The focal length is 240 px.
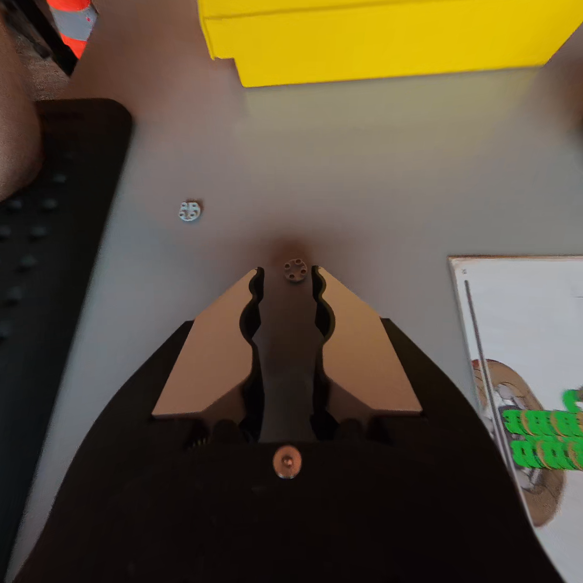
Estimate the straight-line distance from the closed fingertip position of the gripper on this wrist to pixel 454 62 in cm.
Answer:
23.3

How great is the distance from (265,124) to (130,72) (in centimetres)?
15.6

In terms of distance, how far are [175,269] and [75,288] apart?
63 millimetres

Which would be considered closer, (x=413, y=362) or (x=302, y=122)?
(x=413, y=362)

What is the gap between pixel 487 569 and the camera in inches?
1.48

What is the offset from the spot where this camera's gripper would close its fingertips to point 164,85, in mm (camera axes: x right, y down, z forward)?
(-118, -180, 76)

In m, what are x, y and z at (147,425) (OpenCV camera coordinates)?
(-0.036, 0.033, 0.060)

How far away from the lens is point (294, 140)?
0.200 meters

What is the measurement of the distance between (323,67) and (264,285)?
0.195 meters

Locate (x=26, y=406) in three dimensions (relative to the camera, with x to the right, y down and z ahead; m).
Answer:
(-0.143, 0.062, 0.132)

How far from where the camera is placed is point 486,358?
0.457 ft

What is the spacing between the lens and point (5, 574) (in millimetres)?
119

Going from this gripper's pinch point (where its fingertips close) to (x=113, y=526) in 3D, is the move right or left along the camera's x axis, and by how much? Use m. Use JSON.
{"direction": "left", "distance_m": 0.029}

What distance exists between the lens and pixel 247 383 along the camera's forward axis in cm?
7.1

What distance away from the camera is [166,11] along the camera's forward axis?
0.881 feet

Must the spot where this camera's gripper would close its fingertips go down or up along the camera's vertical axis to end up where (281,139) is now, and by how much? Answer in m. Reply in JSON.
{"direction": "up", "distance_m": 0.112}

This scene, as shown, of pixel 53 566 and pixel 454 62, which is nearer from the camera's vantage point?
pixel 53 566

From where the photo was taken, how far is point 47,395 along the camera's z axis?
0.140 metres

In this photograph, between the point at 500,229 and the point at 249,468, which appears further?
the point at 500,229

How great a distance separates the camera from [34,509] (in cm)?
12.7

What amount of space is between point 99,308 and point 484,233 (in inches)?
10.31

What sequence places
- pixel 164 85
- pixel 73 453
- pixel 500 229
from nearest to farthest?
pixel 73 453 < pixel 500 229 < pixel 164 85

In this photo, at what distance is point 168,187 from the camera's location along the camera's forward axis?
19.1 cm

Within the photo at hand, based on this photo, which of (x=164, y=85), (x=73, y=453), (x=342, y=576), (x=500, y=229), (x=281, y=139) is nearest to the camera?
(x=342, y=576)

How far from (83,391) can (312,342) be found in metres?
0.139

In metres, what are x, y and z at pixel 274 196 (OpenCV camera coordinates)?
(-0.013, -0.071, 0.183)

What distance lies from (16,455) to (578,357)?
0.306 meters
